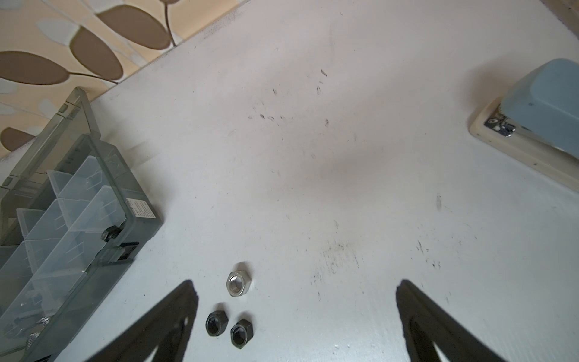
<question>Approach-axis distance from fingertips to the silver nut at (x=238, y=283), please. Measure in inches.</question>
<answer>3.9 inches</answer>
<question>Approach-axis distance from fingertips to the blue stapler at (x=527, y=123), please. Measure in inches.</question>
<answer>3.6 inches</answer>
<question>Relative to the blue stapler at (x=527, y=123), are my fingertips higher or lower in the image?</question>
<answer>lower</answer>
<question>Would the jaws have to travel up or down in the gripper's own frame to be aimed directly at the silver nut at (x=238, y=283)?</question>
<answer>down</answer>
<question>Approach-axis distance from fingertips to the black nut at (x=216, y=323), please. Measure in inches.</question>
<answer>2.9 inches</answer>
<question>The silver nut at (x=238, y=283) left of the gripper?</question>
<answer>yes</answer>
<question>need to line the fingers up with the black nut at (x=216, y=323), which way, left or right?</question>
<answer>left</answer>
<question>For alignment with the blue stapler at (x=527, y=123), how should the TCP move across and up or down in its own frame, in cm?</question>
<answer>right 17.3 centimetres; up 5.4 centimetres</answer>
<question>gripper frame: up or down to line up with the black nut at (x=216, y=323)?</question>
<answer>down</answer>
